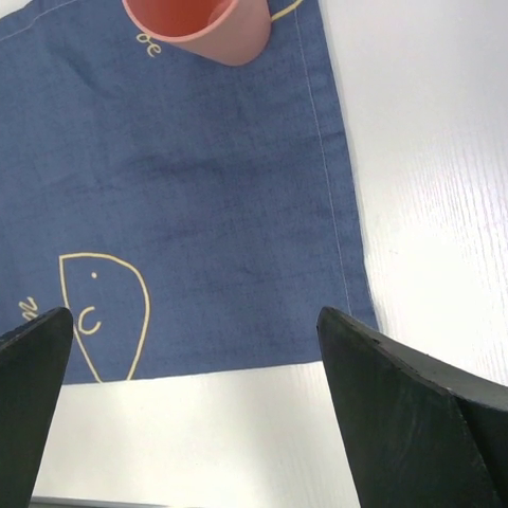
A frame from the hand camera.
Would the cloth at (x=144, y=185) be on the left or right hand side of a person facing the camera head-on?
right

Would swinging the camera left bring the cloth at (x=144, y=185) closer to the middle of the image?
yes

